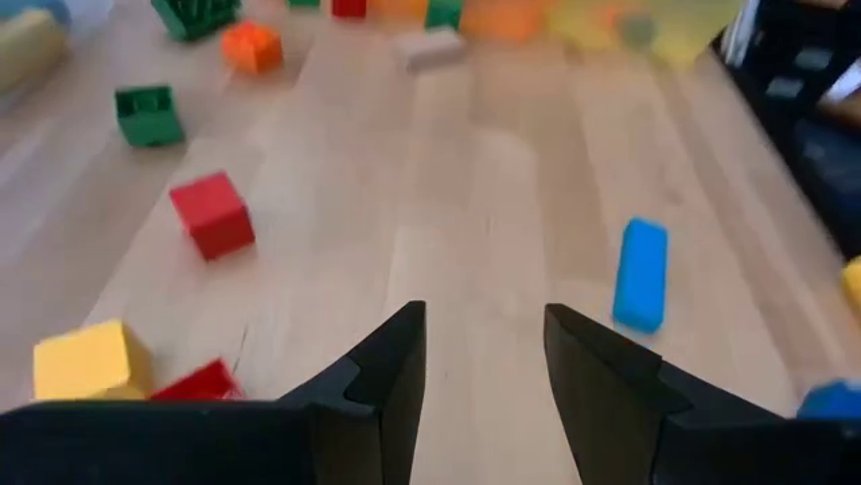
Along the tool's pointing axis, how far past the tip is the orange block at x=252, y=41? (in cm) Just the number.
Answer: 26.4
Is the yellow block at x=90, y=363 at a distance of less than 10 cm from the tips of the gripper fingers? Answer yes or no.
Answer: no
In 3D, how far are the fingertips from the long blue block at x=641, y=276? (in cm) Just the number.
Answer: 18.5
Along the gripper's pointing direction, would the green brick at x=151, y=127 lie beyond a 7.4 cm advance? Answer yes or no.
Answer: yes
